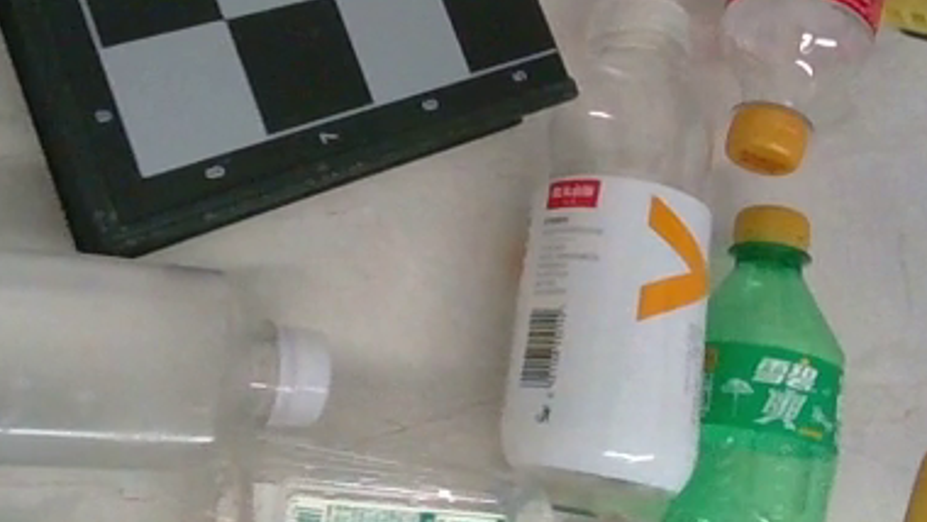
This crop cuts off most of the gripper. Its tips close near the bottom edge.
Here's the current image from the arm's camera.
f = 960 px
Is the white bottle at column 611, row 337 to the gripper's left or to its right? right
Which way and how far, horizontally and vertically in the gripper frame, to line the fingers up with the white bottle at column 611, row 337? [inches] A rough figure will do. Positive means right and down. (2, 5)
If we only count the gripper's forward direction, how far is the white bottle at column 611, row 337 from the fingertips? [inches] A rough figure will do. 7
